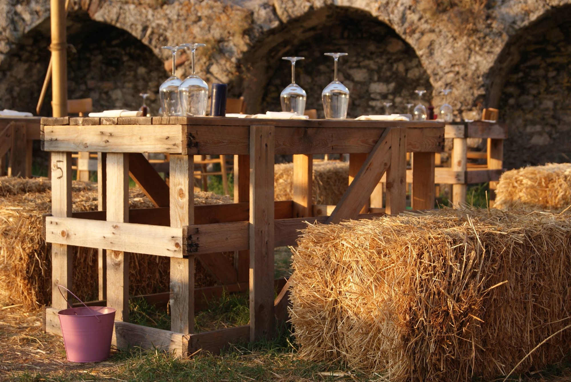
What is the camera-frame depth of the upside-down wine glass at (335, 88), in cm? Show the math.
Opposite edges: (335, 52), (335, 118)
Real size across the line of sight ≈ 33.2 cm
Apparent size = 118 − 52 = 66 px
Focal length ≈ 680 px
Distance from the camera = focal length × real size ÷ apparent size = 680 × 33.2 ÷ 66 = 342.1 cm
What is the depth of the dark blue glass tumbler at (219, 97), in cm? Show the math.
Opposite edges: (219, 83), (217, 116)
Real size across the line of sight ≈ 13.9 cm
Apparent size = √((219 − 217)² + (116 − 83)²) = 33 px
Distance from the camera = focal length × real size ÷ apparent size = 680 × 13.9 ÷ 33 = 286.4 cm
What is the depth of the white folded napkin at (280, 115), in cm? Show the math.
Opposite edges: (251, 115), (309, 117)
Real size across the line of sight ≈ 26.1 cm
Apparent size = √((309 − 251)² + (117 − 115)²) = 58 px
Distance from the camera = focal length × real size ÷ apparent size = 680 × 26.1 ÷ 58 = 306.0 cm
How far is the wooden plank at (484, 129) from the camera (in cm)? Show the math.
Opposite edges: (466, 129), (507, 130)
Real size across the line of sight ≈ 35.6 cm
Apparent size = √((507 − 466)² + (130 − 129)²) = 41 px
Distance from the camera = focal length × real size ÷ apparent size = 680 × 35.6 ÷ 41 = 590.4 cm
